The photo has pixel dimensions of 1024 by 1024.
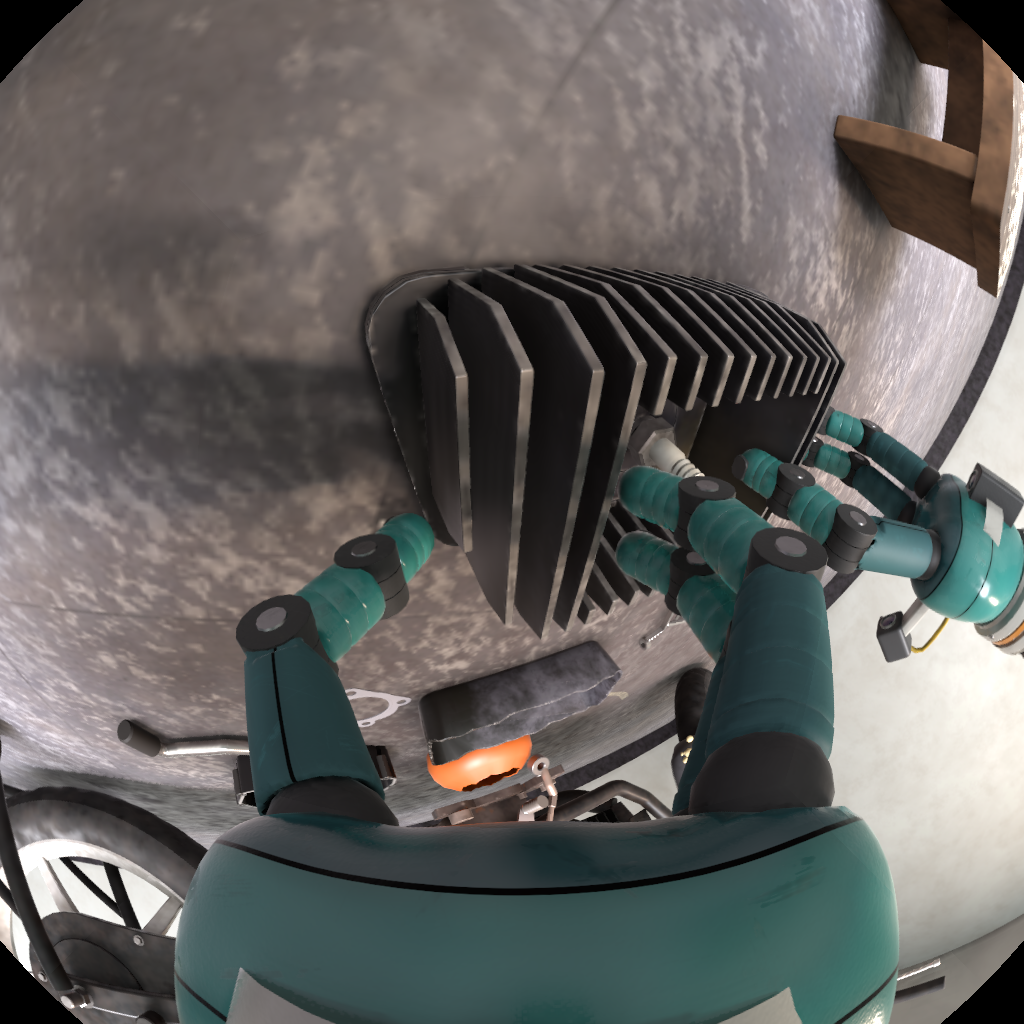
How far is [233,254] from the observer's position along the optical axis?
8.8cm

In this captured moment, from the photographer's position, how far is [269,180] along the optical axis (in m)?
0.078

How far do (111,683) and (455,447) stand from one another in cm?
32.2

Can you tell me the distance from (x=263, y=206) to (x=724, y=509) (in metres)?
0.159

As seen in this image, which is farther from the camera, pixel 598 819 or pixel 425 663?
pixel 598 819

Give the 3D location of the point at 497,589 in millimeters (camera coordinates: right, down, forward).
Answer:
(-6, 30, 156)

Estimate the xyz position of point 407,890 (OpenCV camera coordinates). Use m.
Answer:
(-0.009, 0.031, 0.022)

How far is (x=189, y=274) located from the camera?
0.084m

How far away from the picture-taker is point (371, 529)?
0.192 meters

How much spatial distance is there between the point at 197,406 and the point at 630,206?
0.620 ft

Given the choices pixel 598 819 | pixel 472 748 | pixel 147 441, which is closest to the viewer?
pixel 147 441

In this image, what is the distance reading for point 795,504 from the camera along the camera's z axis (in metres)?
0.135

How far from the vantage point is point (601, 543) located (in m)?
0.188

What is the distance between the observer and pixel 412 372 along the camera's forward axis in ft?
0.442

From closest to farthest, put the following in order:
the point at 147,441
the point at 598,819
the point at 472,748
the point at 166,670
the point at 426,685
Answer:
the point at 147,441, the point at 166,670, the point at 426,685, the point at 472,748, the point at 598,819

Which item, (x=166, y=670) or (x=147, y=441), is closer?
(x=147, y=441)

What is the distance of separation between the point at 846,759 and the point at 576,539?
8.045 ft

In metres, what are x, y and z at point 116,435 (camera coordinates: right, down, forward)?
(-0.155, -0.030, 0.101)

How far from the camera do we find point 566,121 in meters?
0.096

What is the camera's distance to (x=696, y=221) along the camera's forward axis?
142 mm

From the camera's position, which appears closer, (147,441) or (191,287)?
(191,287)

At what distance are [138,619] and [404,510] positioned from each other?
0.180 metres

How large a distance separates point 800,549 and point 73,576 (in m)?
0.295
